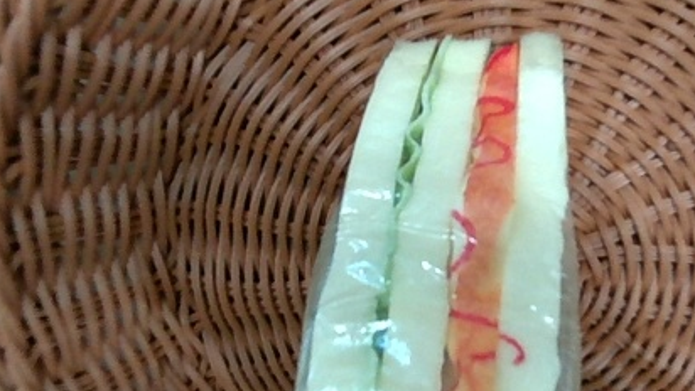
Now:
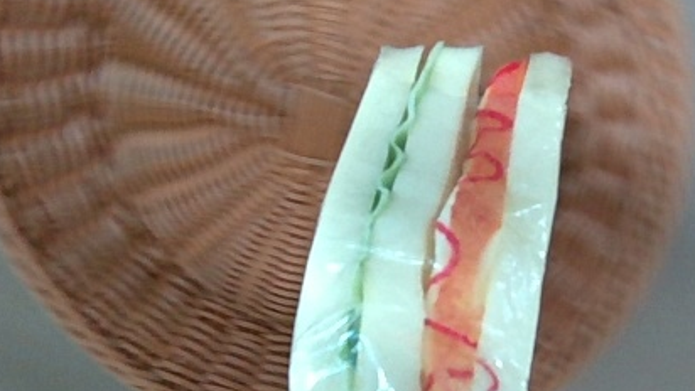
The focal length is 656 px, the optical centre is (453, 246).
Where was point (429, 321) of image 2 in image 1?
moved
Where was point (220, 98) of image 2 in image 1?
hidden
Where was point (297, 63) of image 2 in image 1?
hidden
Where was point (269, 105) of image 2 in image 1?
hidden
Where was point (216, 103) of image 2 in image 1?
hidden
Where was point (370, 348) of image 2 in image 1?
moved
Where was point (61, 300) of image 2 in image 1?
[20, 374]
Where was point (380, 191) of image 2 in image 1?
moved
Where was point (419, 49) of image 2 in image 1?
moved
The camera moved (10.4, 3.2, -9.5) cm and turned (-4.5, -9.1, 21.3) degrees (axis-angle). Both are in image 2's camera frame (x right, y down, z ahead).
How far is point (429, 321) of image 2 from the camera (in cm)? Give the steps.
Same point in image 1: it moved, so can't triangulate
Depth ≈ 12.6 cm
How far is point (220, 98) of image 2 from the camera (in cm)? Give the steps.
Same point in image 1: hidden, so can't triangulate
Depth ≈ 29.4 cm
